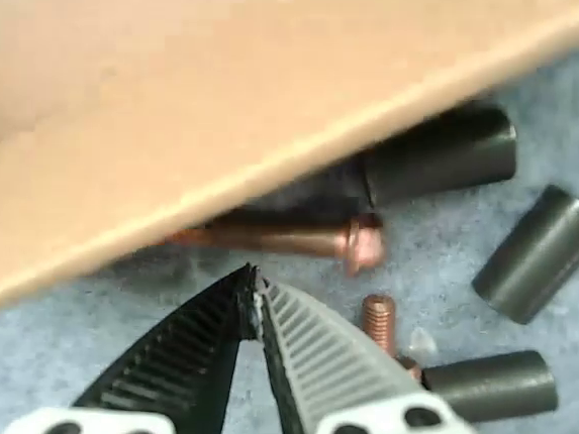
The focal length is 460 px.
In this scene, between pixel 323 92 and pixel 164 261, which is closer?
pixel 323 92

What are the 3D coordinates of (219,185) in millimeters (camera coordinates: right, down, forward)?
(-10, -5, 67)

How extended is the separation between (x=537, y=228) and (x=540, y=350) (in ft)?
0.160

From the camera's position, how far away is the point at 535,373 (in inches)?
5.24

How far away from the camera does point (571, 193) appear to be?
0.407ft

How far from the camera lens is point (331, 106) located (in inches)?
2.62

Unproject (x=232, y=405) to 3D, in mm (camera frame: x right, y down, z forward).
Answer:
(-19, 65, 157)

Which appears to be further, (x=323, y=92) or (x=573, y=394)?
(x=573, y=394)

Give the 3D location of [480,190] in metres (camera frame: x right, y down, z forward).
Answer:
(0.051, -0.007, 0.125)

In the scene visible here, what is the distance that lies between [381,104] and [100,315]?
0.391 feet

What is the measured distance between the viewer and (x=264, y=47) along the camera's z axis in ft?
0.291

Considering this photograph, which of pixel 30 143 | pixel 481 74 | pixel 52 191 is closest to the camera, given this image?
pixel 481 74

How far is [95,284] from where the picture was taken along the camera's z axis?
0.461ft

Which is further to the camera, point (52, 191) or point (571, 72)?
point (571, 72)

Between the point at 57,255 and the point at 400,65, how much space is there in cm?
6.0

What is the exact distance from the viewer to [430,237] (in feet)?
0.428

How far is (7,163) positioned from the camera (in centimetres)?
10.6

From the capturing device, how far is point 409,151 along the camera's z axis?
107 mm

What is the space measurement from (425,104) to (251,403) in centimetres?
12.6

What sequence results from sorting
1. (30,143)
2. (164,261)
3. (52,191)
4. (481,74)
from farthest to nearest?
(164,261)
(30,143)
(52,191)
(481,74)

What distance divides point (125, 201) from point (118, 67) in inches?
2.17

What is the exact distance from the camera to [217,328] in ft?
0.343

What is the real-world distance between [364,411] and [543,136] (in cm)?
8.5
